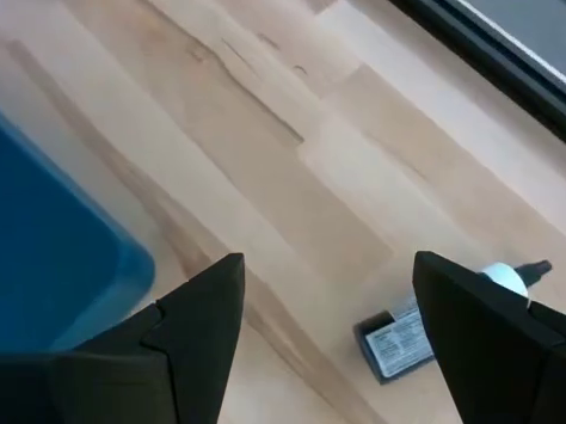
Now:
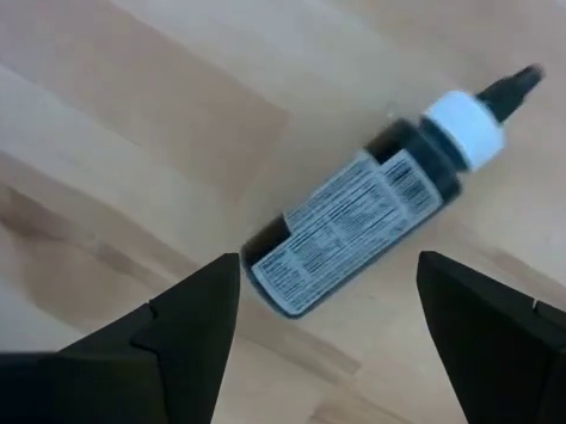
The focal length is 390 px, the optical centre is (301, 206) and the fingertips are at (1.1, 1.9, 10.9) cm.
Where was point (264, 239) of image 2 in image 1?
[375, 321]
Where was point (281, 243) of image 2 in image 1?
[388, 324]
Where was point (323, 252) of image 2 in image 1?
[413, 336]
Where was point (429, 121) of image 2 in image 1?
[486, 275]
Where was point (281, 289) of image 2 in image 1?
[383, 354]
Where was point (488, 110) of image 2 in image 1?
[521, 278]
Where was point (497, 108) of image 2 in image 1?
[525, 278]
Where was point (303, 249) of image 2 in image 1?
[402, 331]
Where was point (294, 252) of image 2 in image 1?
[396, 332]
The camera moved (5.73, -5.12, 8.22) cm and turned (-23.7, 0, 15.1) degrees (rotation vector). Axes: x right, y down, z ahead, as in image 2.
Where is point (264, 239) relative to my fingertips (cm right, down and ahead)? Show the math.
Match in image 1: (375, 321)
Lens distortion: small
Without the rotation = (375, 321) rotated by (23.7, 0, -15.1) degrees = (379, 135)
Parallax in x = 379 − 264 = 115 px
Pixels from centre = 379 − 301 = 78 px
Depth = (focal length × move right − pixels from centre × move ahead) / parallax = (390 × 5.73 − 78 × 8.22) / 115 = (2234.7 − 641.16) / 115 = 1593.54 / 115 = 13.9 cm
Right of the camera = (x − centre x) × depth / focal length = (264 − 301) × 13.9 / 390 = -1.3 cm
Down from the camera = (y − centre y) × depth / focal length = (239 − 206) × 13.9 / 390 = 1.2 cm
Offset = (right, down, depth) − fingertips = (-1.3, 1.2, 13.9) − (1.1, 1.9, 10.9) = (-2.4, -0.7, 3.0) cm
Between the fingers? no
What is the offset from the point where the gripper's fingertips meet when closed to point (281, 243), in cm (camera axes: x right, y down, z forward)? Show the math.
Match in image 1: (388, 324)
Lens distortion: small
Without the rotation = (388, 324) rotated by (23.7, 0, -15.1) degrees = (392, 135)
Parallax in x = 392 − 281 = 111 px
Pixels from centre = 392 − 301 = 91 px
Depth = (focal length × move right − pixels from centre × move ahead) / parallax = (390 × 5.73 − 91 × 8.22) / 111 = (2234.7 − 748.02) / 111 = 1486.68 / 111 = 13.4 cm
Right of the camera = (x − centre x) × depth / focal length = (281 − 301) × 13.4 / 390 = -0.7 cm
Down from the camera = (y − centre y) × depth / focal length = (243 − 206) × 13.4 / 390 = 1.3 cm
Offset = (right, down, depth) − fingertips = (-0.7, 1.3, 13.4) − (1.1, 1.9, 10.9) = (-1.8, -0.6, 2.5) cm
Between the fingers? no
